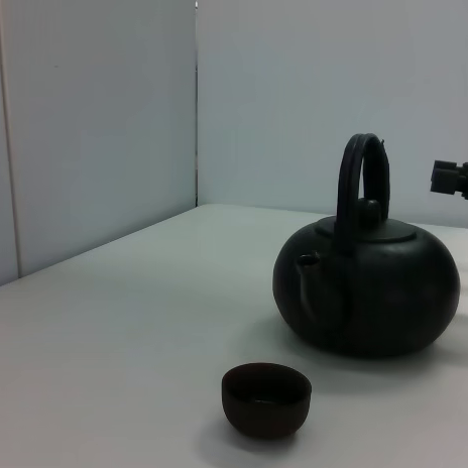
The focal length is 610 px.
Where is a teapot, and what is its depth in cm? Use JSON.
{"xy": [366, 282], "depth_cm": 41.2}
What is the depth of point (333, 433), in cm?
35.5
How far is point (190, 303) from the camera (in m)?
0.560
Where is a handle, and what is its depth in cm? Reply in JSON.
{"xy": [364, 146], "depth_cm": 43.2}
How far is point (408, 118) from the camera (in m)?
0.817
